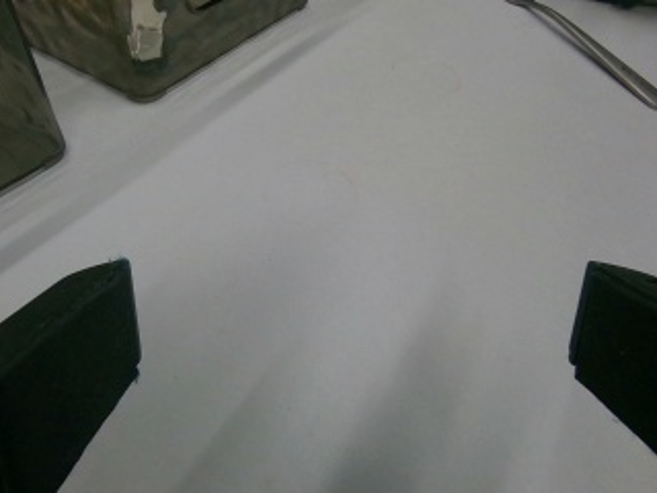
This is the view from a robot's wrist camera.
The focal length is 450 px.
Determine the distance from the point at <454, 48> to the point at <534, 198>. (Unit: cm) 13.1 centimetres
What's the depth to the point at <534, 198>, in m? 0.206 metres
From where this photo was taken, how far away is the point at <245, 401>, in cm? 13.2 centimetres
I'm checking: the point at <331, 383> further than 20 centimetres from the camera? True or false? False
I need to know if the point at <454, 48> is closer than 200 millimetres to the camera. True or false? False
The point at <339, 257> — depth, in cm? 17.0 centimetres
